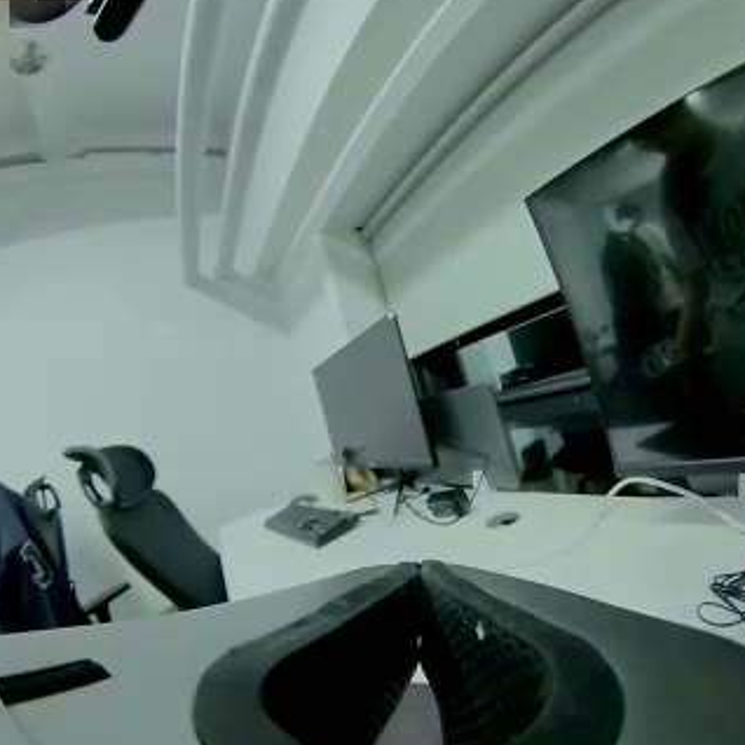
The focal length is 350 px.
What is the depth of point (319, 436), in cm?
197.2
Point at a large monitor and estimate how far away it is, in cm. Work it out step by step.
Position in the image: (364, 385)
Edge pixels: (354, 340), (387, 469)
Apparent size = √((387 - 354)² + (469 - 340)²) = 133 px
True size ≈ 36.0 cm
Depth = focal length · true size / apparent size = 350 · 36.0 / 133 = 94.7 cm
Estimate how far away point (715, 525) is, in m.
0.353
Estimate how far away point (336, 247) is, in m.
1.382
